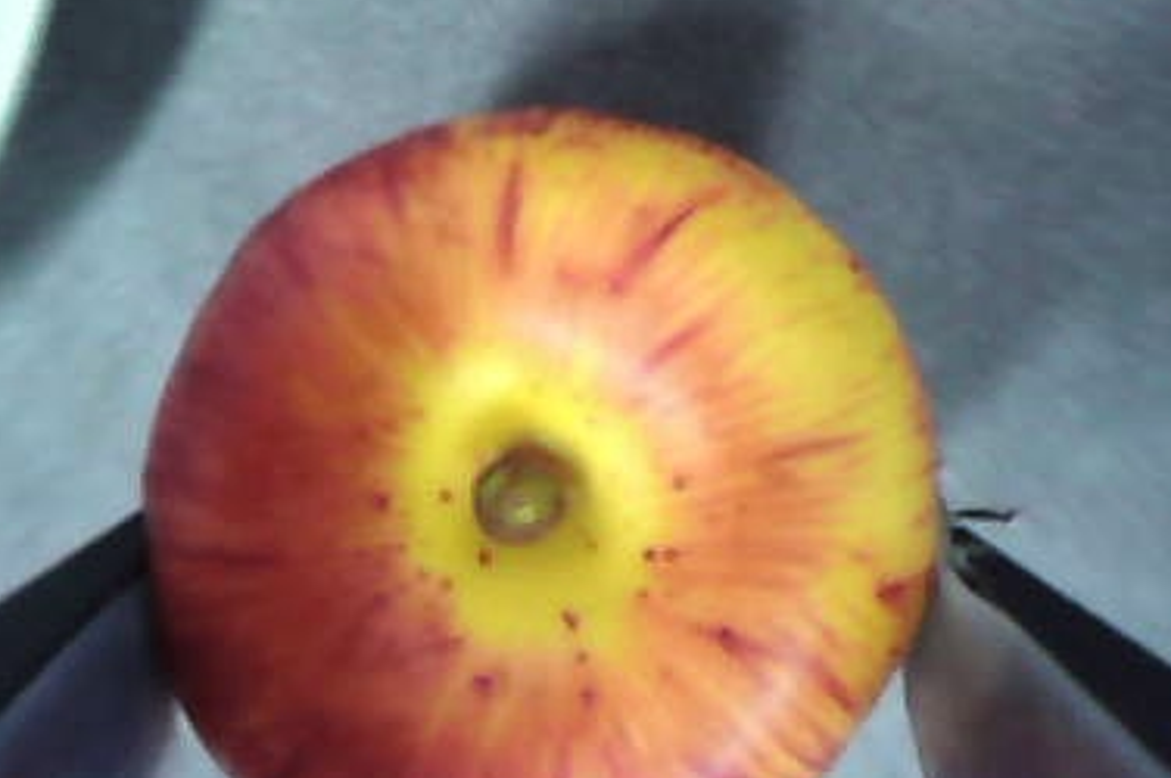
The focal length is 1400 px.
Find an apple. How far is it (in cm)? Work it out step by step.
Location: (540, 483)
Opposite edges: (215, 290), (860, 720)
Span in the image = √((860 - 215)² + (720 - 290)²) = 775 px
Real span ≈ 6.5 cm
Distance = focal length · real span / span in the image = 1400 · 6.5 / 775 = 11.7 cm
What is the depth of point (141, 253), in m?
0.181
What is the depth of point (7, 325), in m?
0.184
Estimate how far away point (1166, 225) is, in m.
0.172
